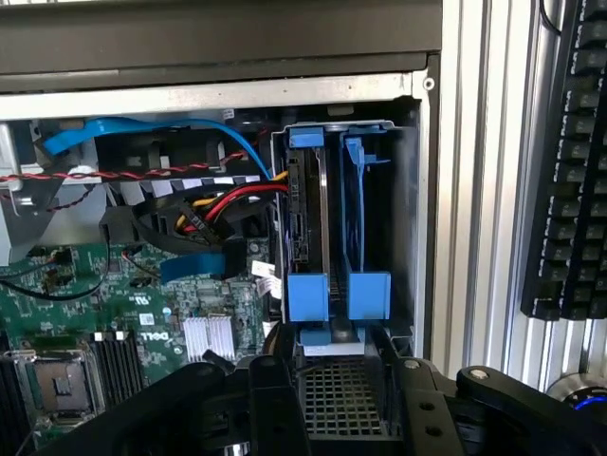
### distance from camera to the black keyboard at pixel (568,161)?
Approximately 30.8 cm

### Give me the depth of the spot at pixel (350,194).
Approximately 22.5 cm

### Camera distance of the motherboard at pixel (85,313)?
Approximately 35.8 cm

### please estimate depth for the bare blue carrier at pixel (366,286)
Approximately 19.8 cm

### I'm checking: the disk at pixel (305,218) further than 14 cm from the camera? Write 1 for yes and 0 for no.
1

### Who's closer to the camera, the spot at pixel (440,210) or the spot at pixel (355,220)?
The spot at pixel (355,220)

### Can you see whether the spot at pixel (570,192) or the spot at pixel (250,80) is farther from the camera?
The spot at pixel (570,192)

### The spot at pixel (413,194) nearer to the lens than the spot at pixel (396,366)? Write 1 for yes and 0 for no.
0

